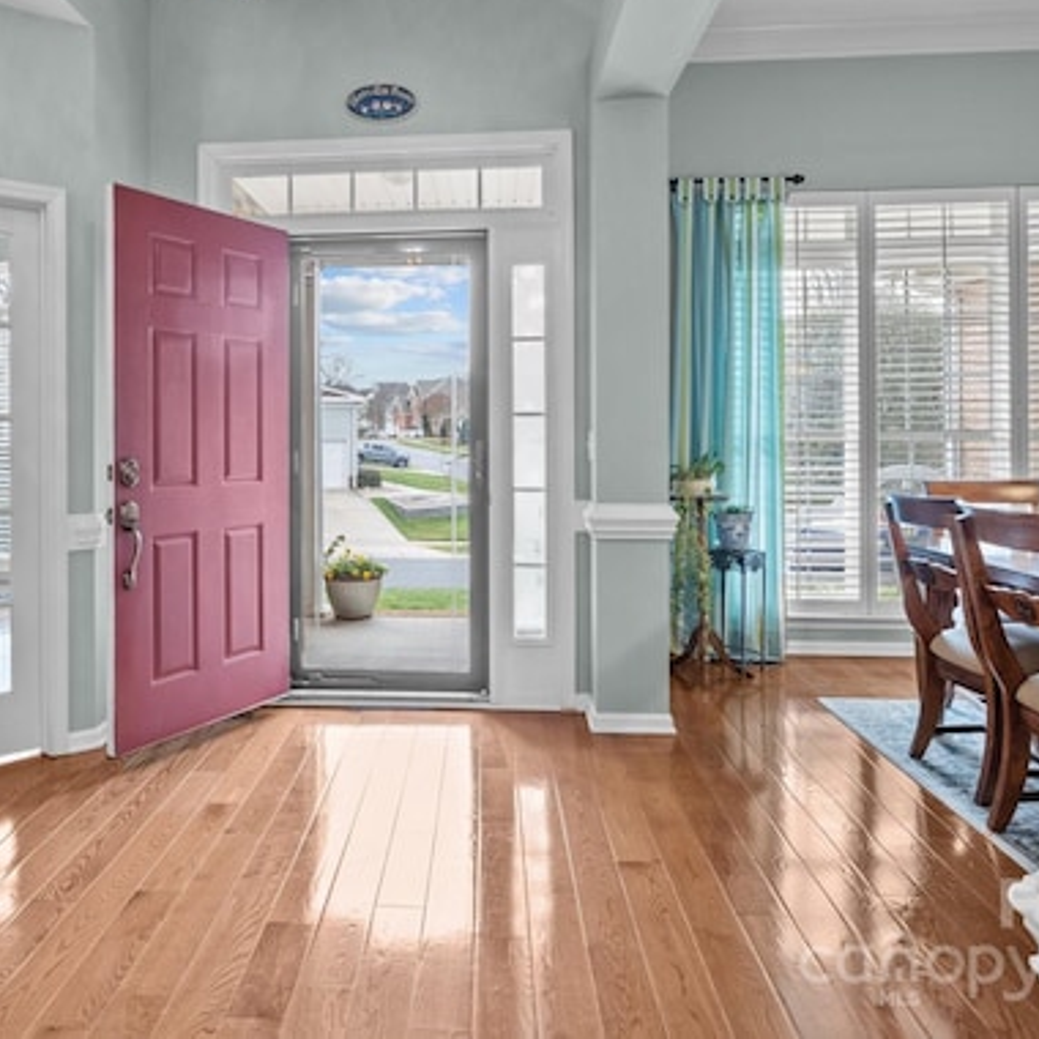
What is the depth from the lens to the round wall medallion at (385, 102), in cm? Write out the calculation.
Opposite edges: (345, 102), (417, 102)
True size parallel to the image plane ≈ 30.9 cm
Apparent size = 417 - 345 = 72 px
Focal length ≈ 900 px
Distance = focal length × true size / apparent size = 900 × 30.9 / 72 = 386.2 cm
